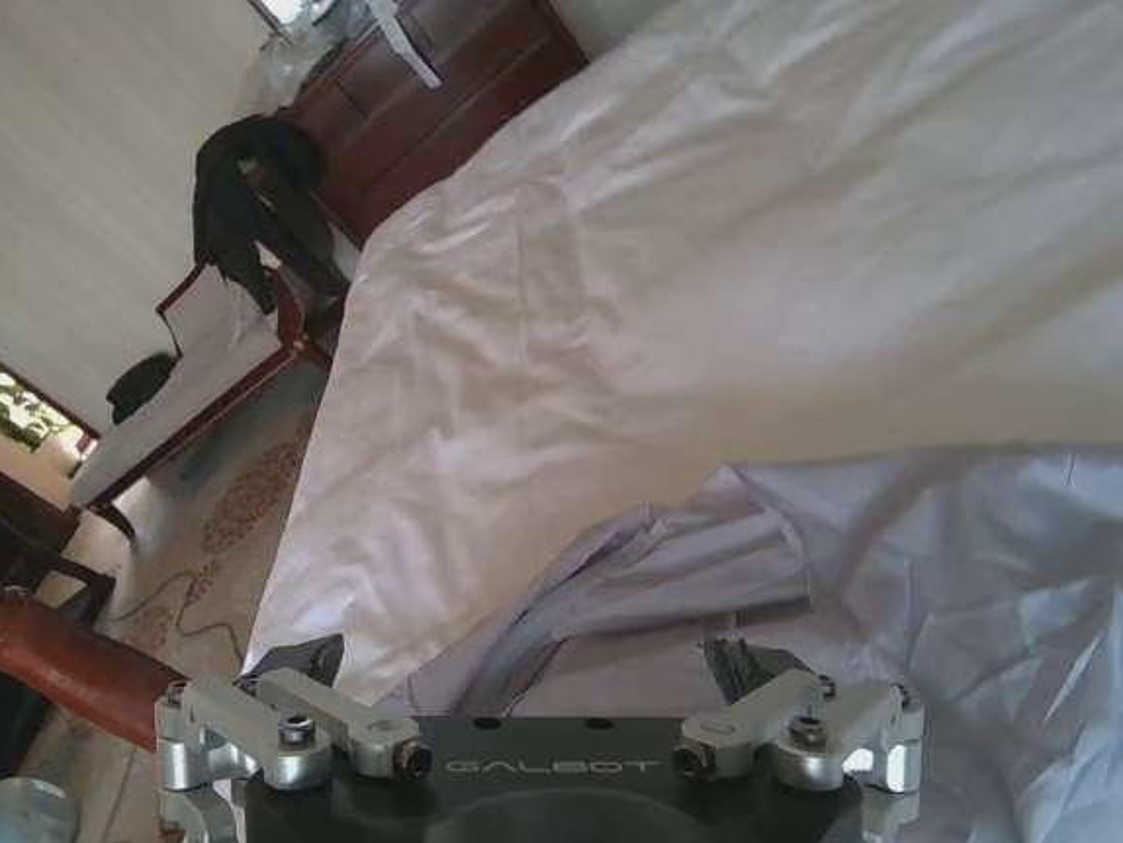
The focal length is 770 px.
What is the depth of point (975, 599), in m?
0.377
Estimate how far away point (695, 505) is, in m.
0.492
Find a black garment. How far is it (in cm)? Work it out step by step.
Position in the image: (237, 214)
Opposite edges: (195, 224), (313, 206)
Apparent size = √((313 − 195)² + (224 − 206)²) = 119 px
True size ≈ 46.1 cm
Depth = focal length × true size ÷ apparent size = 770 × 46.1 ÷ 119 = 298.3 cm
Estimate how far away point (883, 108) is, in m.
0.695
